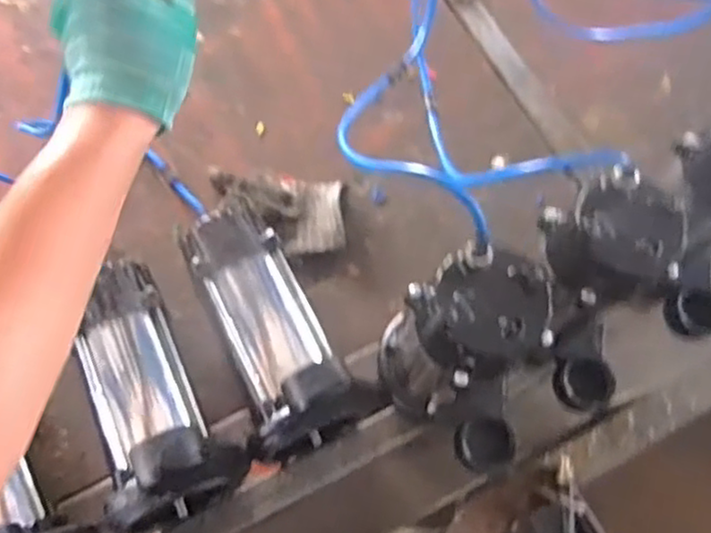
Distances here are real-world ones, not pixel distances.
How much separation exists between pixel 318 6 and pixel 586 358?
51.9cm

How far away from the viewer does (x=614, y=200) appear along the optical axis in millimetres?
532

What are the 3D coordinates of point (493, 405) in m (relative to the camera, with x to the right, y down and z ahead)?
(0.135, 0.136, 0.675)

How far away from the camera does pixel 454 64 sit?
2.690ft

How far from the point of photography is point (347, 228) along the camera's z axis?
2.523 feet

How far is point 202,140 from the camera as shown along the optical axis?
791 millimetres

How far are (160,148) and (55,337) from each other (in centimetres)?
42.7

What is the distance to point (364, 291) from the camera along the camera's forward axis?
28.94 inches

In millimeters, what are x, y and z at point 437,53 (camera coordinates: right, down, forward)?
(97, -254, 823)

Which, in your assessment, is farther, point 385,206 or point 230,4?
point 230,4

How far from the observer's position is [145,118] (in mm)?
405

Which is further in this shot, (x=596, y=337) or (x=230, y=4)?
(x=230, y=4)

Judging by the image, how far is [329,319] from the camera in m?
0.716

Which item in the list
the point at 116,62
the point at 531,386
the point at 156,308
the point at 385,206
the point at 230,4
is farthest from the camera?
the point at 230,4

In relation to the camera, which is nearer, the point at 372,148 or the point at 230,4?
the point at 372,148

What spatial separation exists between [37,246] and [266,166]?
17.68 inches

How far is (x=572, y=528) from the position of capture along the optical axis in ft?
2.005

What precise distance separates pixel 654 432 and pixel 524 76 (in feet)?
1.424

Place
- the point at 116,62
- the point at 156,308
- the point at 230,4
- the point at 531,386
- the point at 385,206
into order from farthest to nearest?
1. the point at 230,4
2. the point at 385,206
3. the point at 531,386
4. the point at 156,308
5. the point at 116,62

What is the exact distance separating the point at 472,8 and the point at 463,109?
0.505 feet

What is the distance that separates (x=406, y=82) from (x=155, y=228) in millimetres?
326

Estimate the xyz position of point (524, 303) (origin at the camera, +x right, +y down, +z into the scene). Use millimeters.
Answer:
(120, 26, 491)

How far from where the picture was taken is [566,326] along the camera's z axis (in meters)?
0.679
